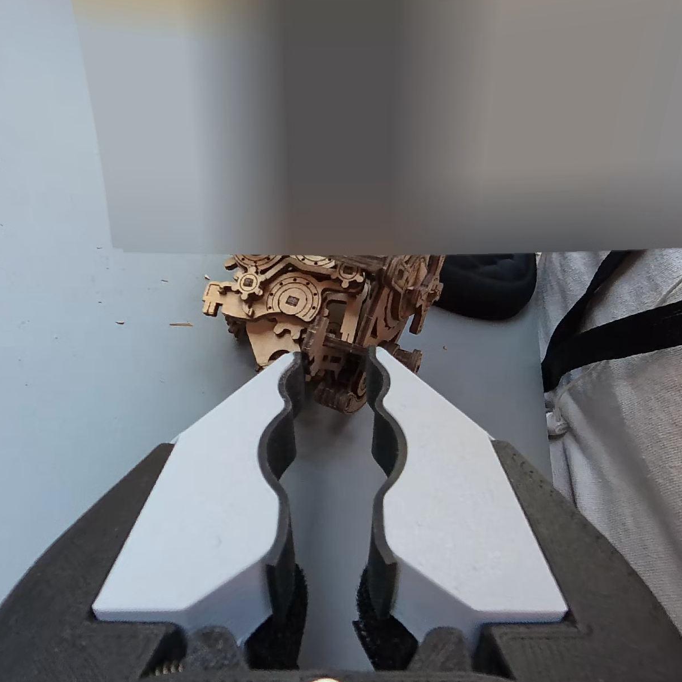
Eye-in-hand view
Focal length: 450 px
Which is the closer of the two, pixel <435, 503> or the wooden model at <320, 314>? pixel <435, 503>
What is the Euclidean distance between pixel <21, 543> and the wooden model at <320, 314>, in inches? 4.4
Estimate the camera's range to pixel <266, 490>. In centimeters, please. 8.0
